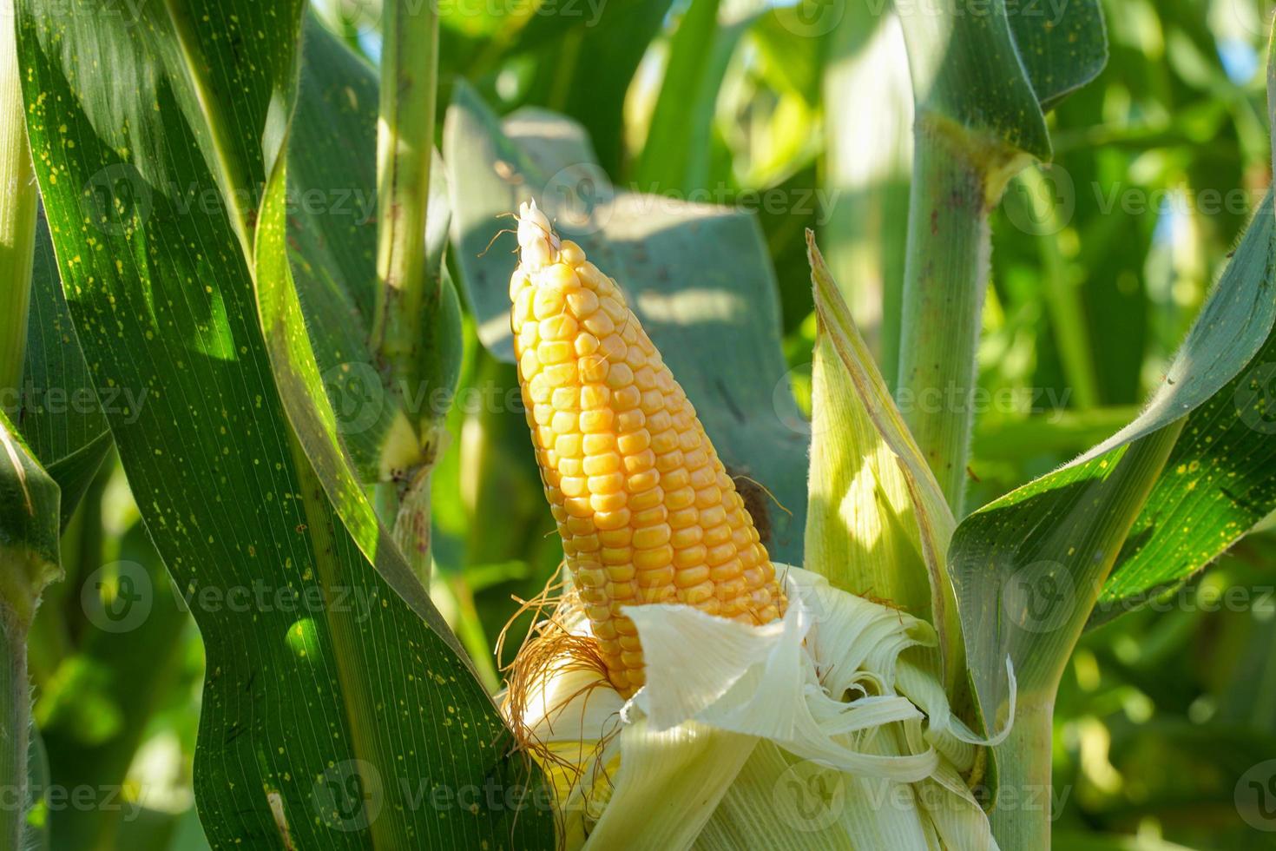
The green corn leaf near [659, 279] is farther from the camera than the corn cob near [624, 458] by 23 cm.
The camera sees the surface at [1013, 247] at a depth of 98 cm.
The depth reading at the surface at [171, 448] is 48 cm.
